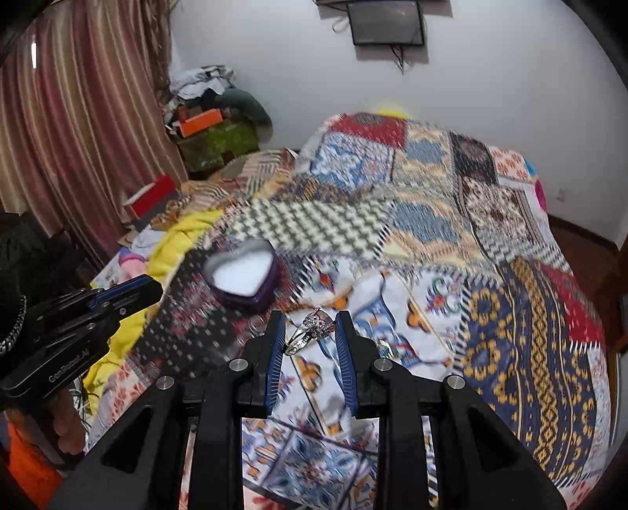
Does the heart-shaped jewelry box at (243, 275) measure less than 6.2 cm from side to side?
no
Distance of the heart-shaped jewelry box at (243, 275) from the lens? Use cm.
30.1 cm
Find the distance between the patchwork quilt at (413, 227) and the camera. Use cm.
33.2 cm
